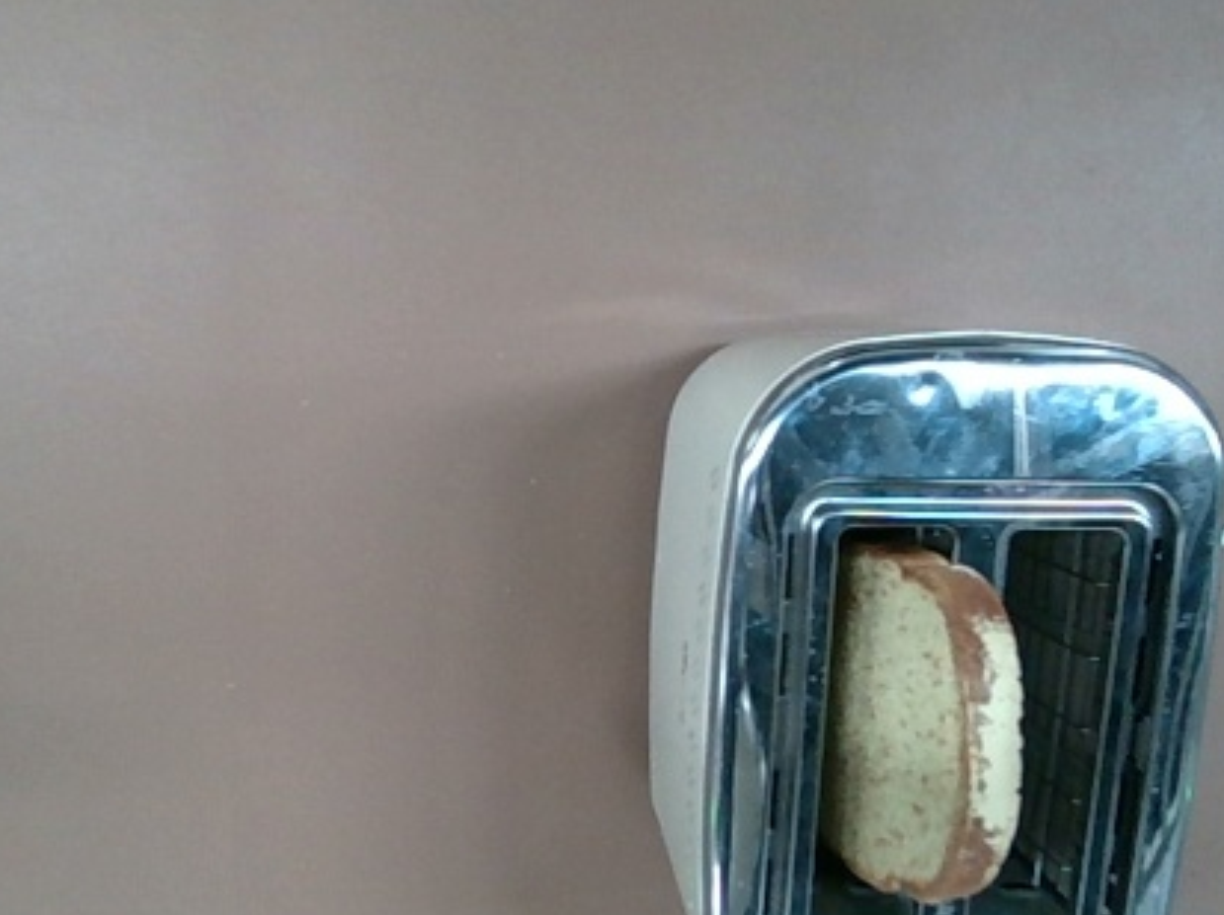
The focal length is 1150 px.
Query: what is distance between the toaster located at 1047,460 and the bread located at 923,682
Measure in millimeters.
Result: around 77 mm
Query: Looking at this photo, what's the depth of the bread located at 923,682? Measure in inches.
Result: around 13.2 in
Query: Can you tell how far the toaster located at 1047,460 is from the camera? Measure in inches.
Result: around 13.5 in
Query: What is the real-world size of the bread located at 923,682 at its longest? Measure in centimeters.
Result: around 10.3 cm
